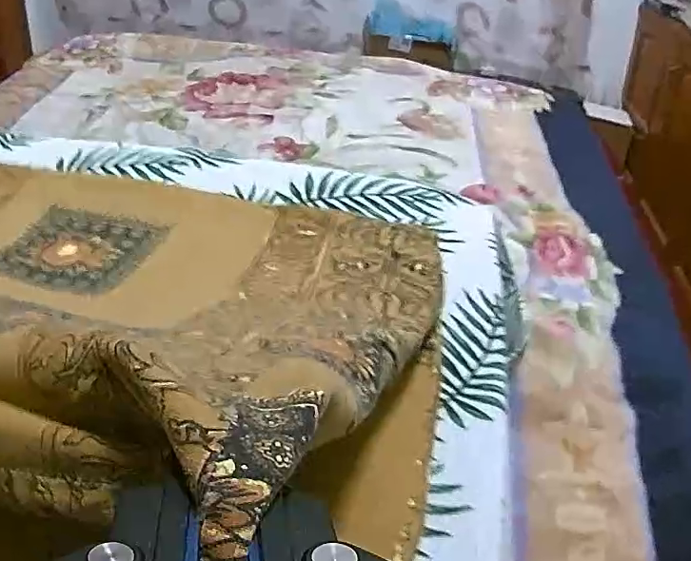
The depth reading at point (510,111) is 4.5ft.
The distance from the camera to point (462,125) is 4.2ft.
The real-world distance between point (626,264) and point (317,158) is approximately 1.9ft.
